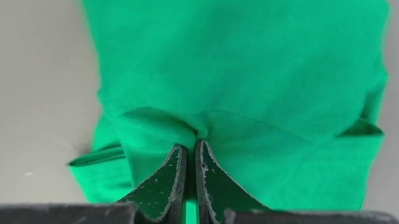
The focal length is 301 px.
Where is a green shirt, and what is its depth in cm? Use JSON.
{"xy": [231, 50], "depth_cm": 15.3}
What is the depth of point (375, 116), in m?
0.192
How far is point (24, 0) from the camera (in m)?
0.187
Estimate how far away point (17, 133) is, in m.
0.216
